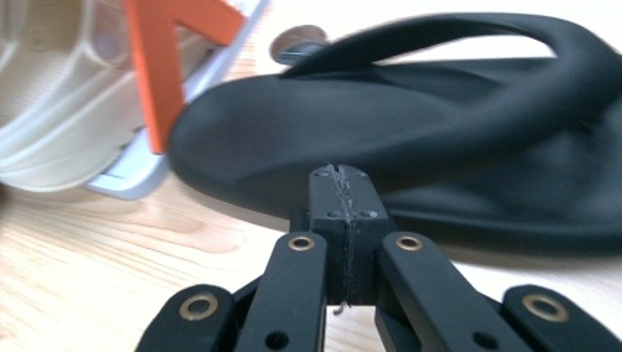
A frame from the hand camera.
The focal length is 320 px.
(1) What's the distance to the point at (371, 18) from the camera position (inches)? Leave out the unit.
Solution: 10.1
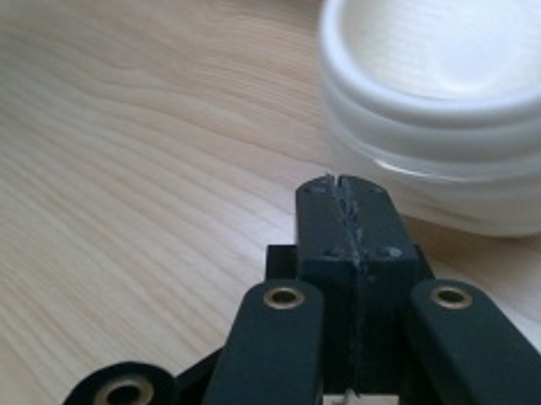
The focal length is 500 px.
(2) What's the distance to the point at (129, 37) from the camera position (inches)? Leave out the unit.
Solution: 10.1
